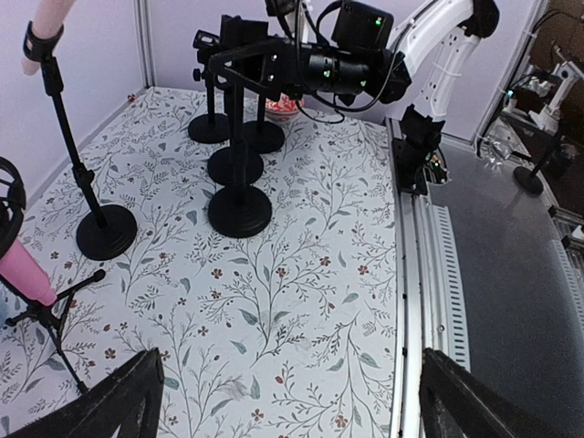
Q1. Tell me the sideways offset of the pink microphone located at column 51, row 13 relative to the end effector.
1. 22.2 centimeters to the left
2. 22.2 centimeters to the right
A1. 1

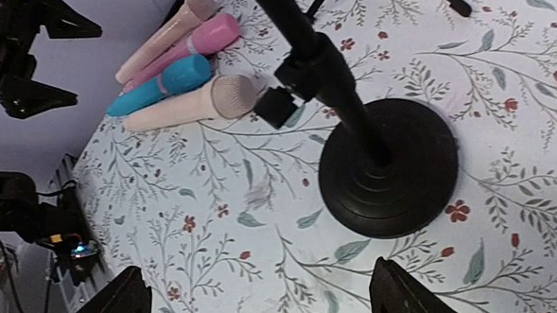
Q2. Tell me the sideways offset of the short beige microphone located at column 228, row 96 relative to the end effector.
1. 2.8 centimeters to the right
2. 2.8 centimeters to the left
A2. 2

